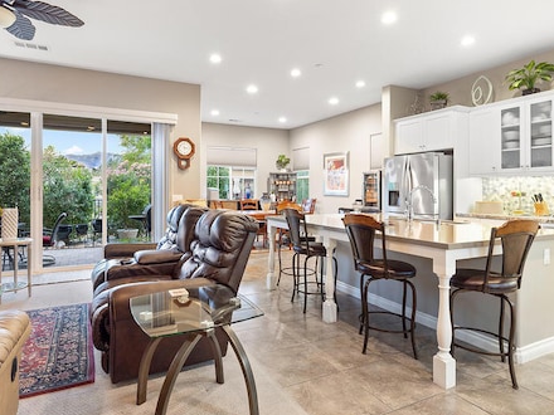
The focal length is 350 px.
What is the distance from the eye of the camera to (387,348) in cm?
291

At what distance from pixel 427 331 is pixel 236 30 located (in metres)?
3.83

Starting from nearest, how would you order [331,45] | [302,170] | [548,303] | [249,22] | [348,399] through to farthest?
1. [348,399]
2. [548,303]
3. [249,22]
4. [331,45]
5. [302,170]

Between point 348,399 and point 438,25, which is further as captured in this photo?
point 438,25

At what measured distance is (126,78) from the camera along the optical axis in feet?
18.5

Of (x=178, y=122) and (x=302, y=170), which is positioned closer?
(x=178, y=122)

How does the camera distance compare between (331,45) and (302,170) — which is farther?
(302,170)

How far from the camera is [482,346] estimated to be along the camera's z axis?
2880mm

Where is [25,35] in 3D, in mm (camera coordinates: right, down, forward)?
(-2527, -1729, 3373)

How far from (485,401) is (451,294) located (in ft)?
2.10

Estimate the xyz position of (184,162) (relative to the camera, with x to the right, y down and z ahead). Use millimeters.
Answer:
(-1619, -783, 6037)

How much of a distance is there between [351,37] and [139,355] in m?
4.16

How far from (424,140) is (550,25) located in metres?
2.10

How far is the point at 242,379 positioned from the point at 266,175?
8327mm

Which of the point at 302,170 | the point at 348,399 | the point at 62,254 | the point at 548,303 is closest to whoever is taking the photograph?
the point at 348,399

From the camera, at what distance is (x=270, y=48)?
4728mm

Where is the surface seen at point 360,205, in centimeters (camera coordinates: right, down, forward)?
(185, -5, 798)

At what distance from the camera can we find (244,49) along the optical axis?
4749 millimetres

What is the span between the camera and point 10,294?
4.16 meters

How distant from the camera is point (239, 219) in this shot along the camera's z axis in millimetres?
2592

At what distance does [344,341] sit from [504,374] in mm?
1113

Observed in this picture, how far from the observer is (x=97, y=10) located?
3.64 metres

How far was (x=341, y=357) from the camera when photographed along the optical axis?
8.99 feet
